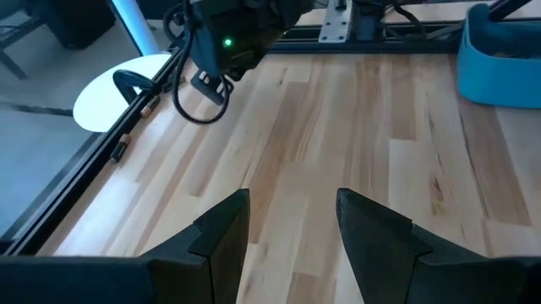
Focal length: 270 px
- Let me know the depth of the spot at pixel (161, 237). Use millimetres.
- 325 millimeters.
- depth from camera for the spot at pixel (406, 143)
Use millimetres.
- 351 millimeters.
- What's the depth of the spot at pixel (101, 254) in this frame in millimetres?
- 323 millimeters.
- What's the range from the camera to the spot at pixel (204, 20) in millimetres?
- 257 millimeters.
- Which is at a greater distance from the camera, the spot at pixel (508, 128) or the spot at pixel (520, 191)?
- The spot at pixel (508, 128).
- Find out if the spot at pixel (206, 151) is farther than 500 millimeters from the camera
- No.
